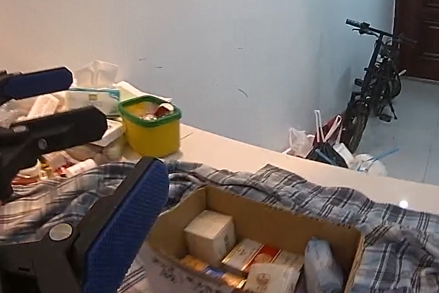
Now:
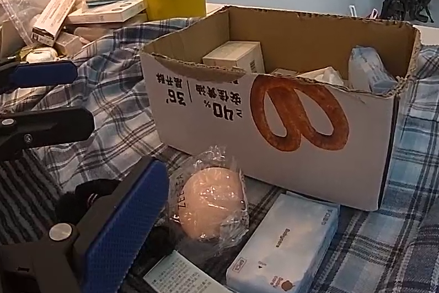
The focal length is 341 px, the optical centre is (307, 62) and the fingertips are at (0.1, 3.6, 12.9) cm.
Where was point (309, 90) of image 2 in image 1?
out of view
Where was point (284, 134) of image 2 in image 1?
out of view
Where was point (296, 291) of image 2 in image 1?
out of view
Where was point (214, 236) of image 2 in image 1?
out of view
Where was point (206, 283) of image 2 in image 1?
out of view
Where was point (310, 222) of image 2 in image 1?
out of view
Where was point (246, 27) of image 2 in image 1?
[221, 203]
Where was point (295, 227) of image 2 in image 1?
out of view
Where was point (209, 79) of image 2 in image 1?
[198, 276]
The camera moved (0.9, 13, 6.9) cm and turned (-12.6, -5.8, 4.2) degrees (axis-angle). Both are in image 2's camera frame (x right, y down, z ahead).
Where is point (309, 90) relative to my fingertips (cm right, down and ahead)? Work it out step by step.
Match in image 1: out of view, so can't triangulate
Estimated depth ≈ 19.8 cm
Right of the camera = (x − centre x) × depth ÷ focal length = (309 − 307) × 19.8 ÷ 341 = 0.1 cm
Down from the camera = (y − centre y) × depth ÷ focal length = (90 − 62) × 19.8 ÷ 341 = 1.6 cm
From the fingertips = (right, down, depth) − fingertips = (0.1, 1.6, 19.8) − (0.1, 3.6, 12.9) = (0.0, -2.0, 6.9) cm
Between the fingers? no
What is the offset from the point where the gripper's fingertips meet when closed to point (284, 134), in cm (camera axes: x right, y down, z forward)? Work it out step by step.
Match in image 1: out of view, so can't triangulate
Estimated depth ≈ 22.0 cm
Right of the camera = (x − centre x) × depth ÷ focal length = (284 − 307) × 22.0 ÷ 341 = -1.5 cm
Down from the camera = (y − centre y) × depth ÷ focal length = (134 − 62) × 22.0 ÷ 341 = 4.6 cm
From the fingertips = (right, down, depth) − fingertips = (-1.5, 4.6, 22.0) − (0.1, 3.6, 12.9) = (-1.6, 1.0, 9.1) cm
Between the fingers? no
